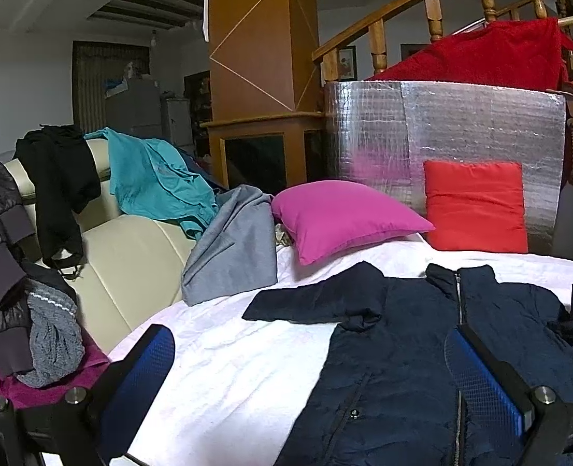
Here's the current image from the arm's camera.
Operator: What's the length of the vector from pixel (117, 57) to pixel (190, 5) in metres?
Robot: About 1.32 metres.
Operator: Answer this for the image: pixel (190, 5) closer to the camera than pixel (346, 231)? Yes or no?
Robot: No.
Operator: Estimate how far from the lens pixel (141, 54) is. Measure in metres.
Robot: About 4.13 metres.
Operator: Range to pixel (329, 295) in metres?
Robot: About 0.65 metres.
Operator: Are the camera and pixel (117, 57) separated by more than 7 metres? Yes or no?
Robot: No.
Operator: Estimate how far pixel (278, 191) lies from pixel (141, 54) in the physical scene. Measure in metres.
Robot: About 4.55 metres.
